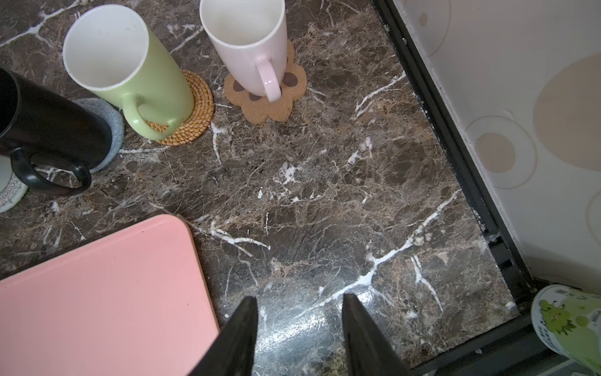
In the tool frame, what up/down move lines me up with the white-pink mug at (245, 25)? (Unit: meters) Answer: Up: 0.135 m.
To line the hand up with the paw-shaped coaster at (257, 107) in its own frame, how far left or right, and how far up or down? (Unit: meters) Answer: Left: 0.061 m, then up: 0.049 m.
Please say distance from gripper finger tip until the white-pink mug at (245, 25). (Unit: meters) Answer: ~0.280 m.
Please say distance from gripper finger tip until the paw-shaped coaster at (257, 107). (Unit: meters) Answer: ~0.259 m.
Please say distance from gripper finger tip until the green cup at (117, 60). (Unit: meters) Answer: ~0.309 m.
